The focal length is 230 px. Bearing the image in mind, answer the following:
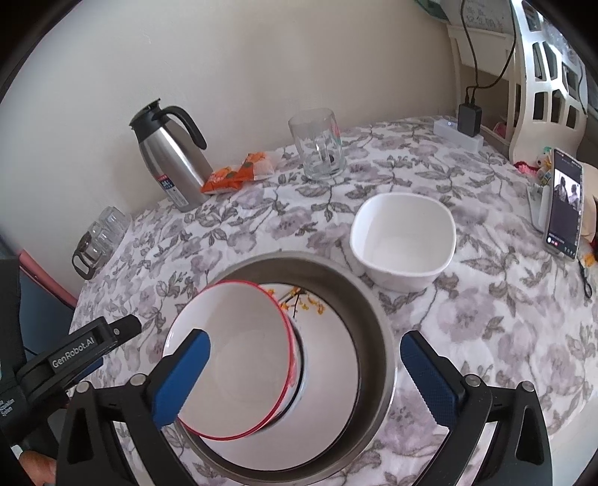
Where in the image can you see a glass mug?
(317, 149)

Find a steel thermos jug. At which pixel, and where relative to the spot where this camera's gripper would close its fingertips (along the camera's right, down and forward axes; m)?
(172, 156), offset (-0.278, -0.262, 0.261)

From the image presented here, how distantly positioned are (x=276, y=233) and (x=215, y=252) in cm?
11.3

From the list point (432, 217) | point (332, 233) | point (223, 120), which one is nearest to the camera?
point (432, 217)

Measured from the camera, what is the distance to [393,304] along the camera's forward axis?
235 mm

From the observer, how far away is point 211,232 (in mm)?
399

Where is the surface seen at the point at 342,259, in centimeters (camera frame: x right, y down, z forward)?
(5.0, -0.5, 28.7)

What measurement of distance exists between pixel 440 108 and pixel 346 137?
0.32 m

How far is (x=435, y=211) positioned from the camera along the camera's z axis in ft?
0.72

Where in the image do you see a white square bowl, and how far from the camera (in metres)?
(404, 242), 0.272 metres

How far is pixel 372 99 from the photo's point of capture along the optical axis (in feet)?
1.49

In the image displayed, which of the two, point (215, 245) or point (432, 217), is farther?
point (215, 245)

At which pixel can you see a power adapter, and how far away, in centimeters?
[469,120], 29.2 centimeters

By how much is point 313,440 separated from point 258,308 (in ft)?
0.37

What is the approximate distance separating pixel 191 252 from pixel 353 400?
1.213 ft

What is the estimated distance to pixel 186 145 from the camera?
40.3 centimetres

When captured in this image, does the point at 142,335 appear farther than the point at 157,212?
No

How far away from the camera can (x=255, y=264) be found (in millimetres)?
249

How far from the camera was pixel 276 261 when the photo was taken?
0.799ft

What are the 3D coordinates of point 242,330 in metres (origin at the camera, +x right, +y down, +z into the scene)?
(-0.050, 0.055, 0.179)

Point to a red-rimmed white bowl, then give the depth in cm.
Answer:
(231, 355), 17.6 cm

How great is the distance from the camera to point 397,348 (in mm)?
206

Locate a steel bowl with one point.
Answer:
[377, 336]
